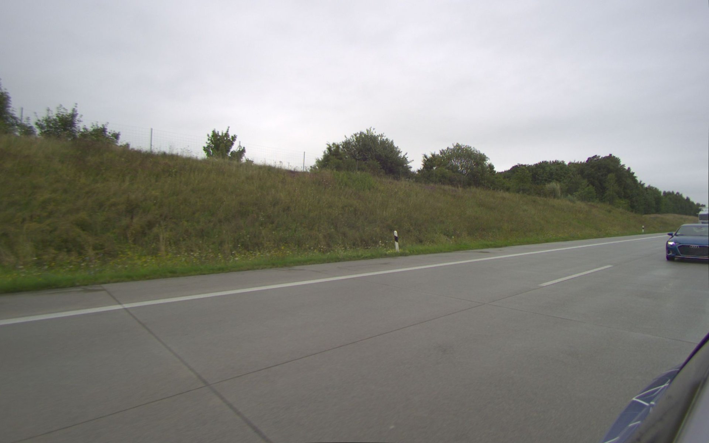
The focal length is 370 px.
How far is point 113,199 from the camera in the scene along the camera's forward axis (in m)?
14.3

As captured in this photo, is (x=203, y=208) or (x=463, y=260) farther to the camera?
(x=203, y=208)

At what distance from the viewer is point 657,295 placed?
287 inches

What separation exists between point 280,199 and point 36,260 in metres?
11.3

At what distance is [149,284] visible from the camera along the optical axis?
8188 millimetres

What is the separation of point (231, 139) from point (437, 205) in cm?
1851

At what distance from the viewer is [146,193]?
16.0 meters

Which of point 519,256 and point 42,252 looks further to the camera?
point 519,256

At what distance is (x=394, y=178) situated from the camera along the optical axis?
3769 centimetres

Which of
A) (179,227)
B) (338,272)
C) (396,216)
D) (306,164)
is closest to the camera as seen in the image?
(338,272)

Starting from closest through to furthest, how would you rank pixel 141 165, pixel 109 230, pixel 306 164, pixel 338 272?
pixel 338 272 < pixel 109 230 < pixel 141 165 < pixel 306 164

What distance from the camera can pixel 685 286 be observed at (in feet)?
27.4

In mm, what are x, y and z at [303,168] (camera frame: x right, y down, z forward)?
(-3464, -3541, 27406)

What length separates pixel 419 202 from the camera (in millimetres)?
28407

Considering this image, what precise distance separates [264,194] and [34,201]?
9691mm

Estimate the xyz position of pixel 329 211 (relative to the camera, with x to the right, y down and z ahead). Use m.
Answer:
(-1.14, -0.30, 21.10)

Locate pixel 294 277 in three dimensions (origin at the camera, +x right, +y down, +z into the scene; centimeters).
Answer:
(-143, 148, 939)

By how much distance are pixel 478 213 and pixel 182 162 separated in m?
24.2

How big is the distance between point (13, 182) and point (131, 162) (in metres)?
5.06

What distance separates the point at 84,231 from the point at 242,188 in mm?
7902

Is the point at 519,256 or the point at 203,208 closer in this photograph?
the point at 519,256

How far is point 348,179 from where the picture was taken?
93.1 feet

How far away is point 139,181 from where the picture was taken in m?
16.5
